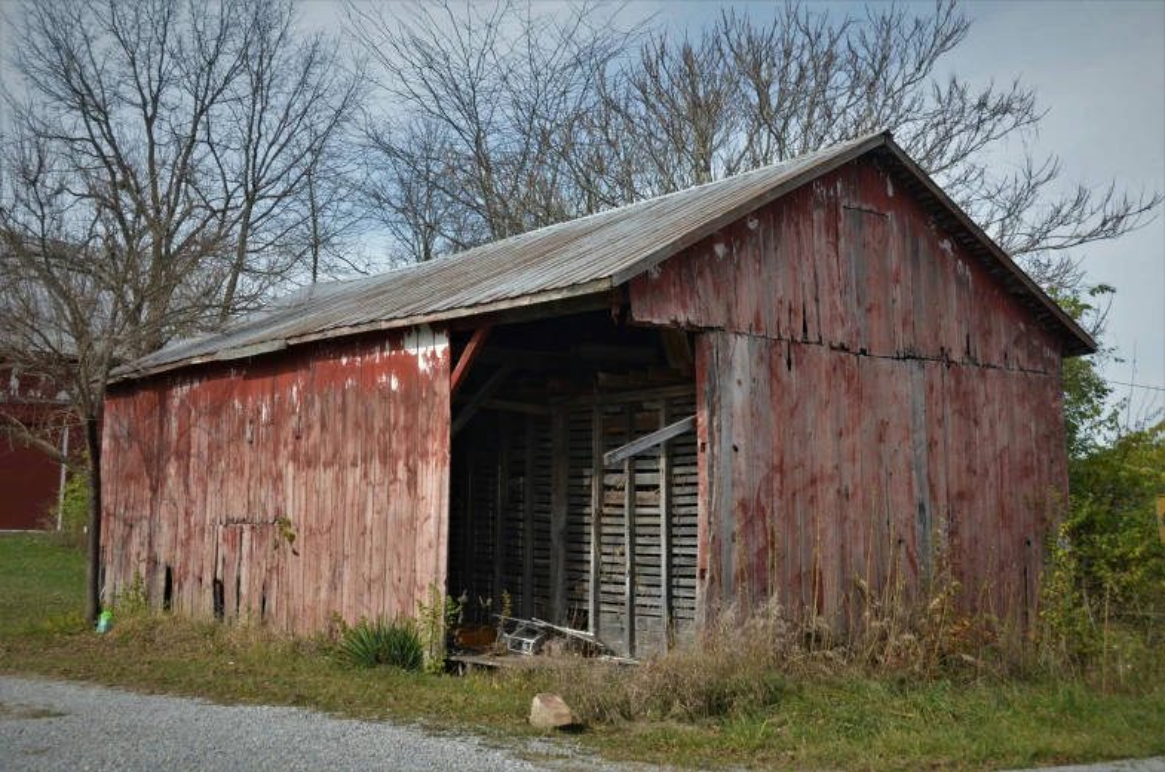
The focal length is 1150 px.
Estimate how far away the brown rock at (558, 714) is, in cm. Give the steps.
Edge pixels: (529, 721), (582, 721)
True size ≈ 37.6 cm
Size in the image = 582 - 529 = 53 px
Distance from the camera = focal length × true size / size in the image = 1150 × 37.6 / 53 = 815.8 cm
